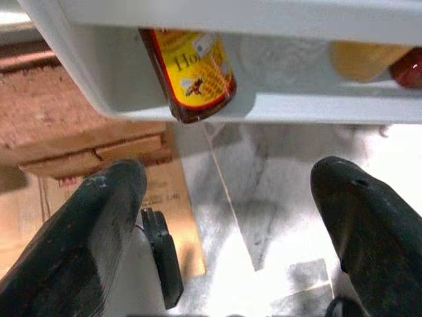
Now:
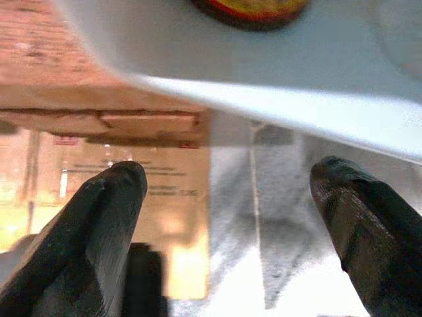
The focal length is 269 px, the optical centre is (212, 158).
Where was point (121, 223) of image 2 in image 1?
on the gripper
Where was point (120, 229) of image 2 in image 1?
on the gripper
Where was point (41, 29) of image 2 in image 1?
[49, 105]
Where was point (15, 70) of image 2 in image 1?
[39, 133]
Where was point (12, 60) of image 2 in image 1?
[35, 127]
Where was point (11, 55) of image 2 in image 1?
[34, 124]
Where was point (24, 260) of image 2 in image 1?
on the gripper
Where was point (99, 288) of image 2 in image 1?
on the gripper
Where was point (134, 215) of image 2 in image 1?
on the gripper
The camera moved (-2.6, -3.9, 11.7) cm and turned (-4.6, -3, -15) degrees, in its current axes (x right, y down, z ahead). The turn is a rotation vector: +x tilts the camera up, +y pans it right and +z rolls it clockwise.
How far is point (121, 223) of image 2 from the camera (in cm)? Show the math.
In image 1: it moves with the camera, so can't triangulate
Depth by eye ≈ 7.6 cm
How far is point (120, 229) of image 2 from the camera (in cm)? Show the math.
In image 1: it moves with the camera, so can't triangulate
Depth by eye ≈ 7.5 cm
